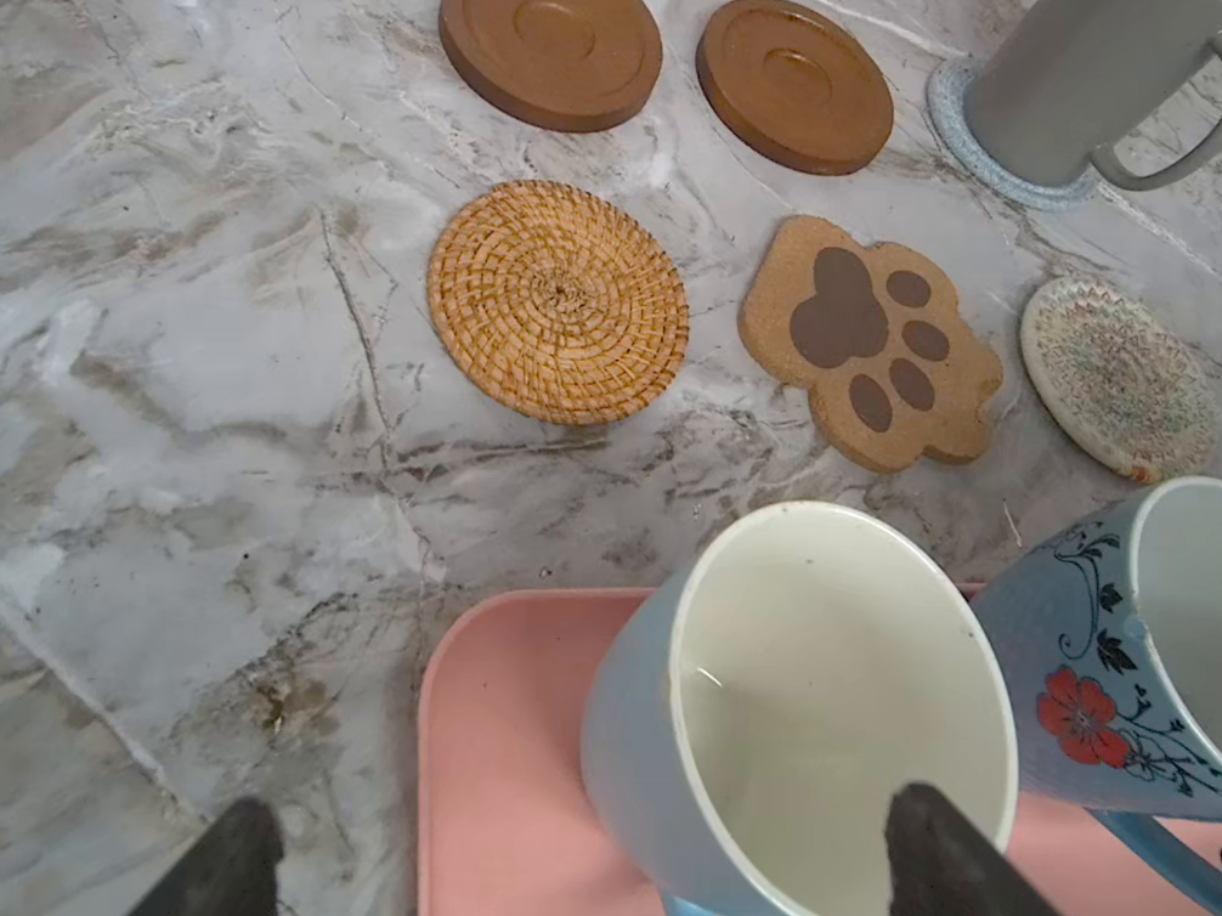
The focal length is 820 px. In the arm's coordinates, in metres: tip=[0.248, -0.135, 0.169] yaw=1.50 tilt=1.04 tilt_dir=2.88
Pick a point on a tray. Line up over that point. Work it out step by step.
Tray: pixel (514, 876)
Spot straight below the gripper: (412, 870)
Offset right in the image: about 0.030 m
Offset up in the image: about -0.002 m
Image right, in the arm's axes = (cos(yaw), sin(yaw)) = (cos(1.50), sin(1.50)) = (0.071, 0.997)
Image up, in the arm's axes = (-sin(yaw), cos(yaw)) = (-0.997, 0.071)
Move = offset right * image right + offset up * image up = 0.030 * (0.071, 0.997) + (-0.002) * (-0.997, 0.071) = (0.004, 0.030) m
New position = tip + move = (0.248, -0.135) + (0.004, 0.030) = (0.252, -0.105) m
Distance to move = sqrt(0.004^2 + 0.030^2) = 0.030 m
Already lined up (within 0.02 m)? 0.030 >= 0.02, so no
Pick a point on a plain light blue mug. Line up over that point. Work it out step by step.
Plain light blue mug: pixel (628, 750)
Spot straight below the gripper: (412, 870)
Offset right in the image: about 0.039 m
Offset up in the image: about 0.020 m
Image right, in the arm's axes = (cos(yaw), sin(yaw)) = (cos(1.50), sin(1.50)) = (0.071, 0.997)
Image up, in the arm's axes = (-sin(yaw), cos(yaw)) = (-0.997, 0.071)
Move = offset right * image right + offset up * image up = 0.039 * (0.071, 0.997) + 0.020 * (-0.997, 0.071) = (-0.017, 0.040) m
New position = tip + move = (0.248, -0.135) + (-0.017, 0.040) = (0.231, -0.095) m
Distance to move = sqrt((-0.017)^2 + 0.040^2) = 0.043 m
Already lined up (within 0.02 m)? 0.043 >= 0.02, so no
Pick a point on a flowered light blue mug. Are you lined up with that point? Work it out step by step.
Flowered light blue mug: pixel (1093, 710)
Spot straight below the gripper: (412, 870)
Offset right in the image: about 0.152 m
Offset up in the image: about 0.030 m
Image right, in the arm's axes = (cos(yaw), sin(yaw)) = (cos(1.50), sin(1.50)) = (0.071, 0.997)
Image up, in the arm's axes = (-sin(yaw), cos(yaw)) = (-0.997, 0.071)
Move = offset right * image right + offset up * image up = 0.152 * (0.071, 0.997) + 0.030 * (-0.997, 0.071) = (-0.019, 0.154) m
New position = tip + move = (0.248, -0.135) + (-0.019, 0.154) = (0.229, 0.019) m
Distance to move = sqrt((-0.019)^2 + 0.154^2) = 0.155 m
Lined up (within 0.02 m)? 0.155 >= 0.02, so no
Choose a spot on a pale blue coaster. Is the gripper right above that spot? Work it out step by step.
Pale blue coaster: pixel (962, 135)
Spot straight below the gripper: (412, 870)
Offset right in the image: about 0.266 m
Offset up in the image: about 0.328 m
Image right, in the arm's axes = (cos(yaw), sin(yaw)) = (cos(1.50), sin(1.50)) = (0.071, 0.997)
Image up, in the arm's axes = (-sin(yaw), cos(yaw)) = (-0.997, 0.071)
Move = offset right * image right + offset up * image up = 0.266 * (0.071, 0.997) + 0.328 * (-0.997, 0.071) = (-0.308, 0.288) m
New position = tip + move = (0.248, -0.135) + (-0.308, 0.288) = (-0.060, 0.153) m
Distance to move = sqrt((-0.308)^2 + 0.288^2) = 0.422 m
Lined up (within 0.02 m)? 0.422 >= 0.02, so no
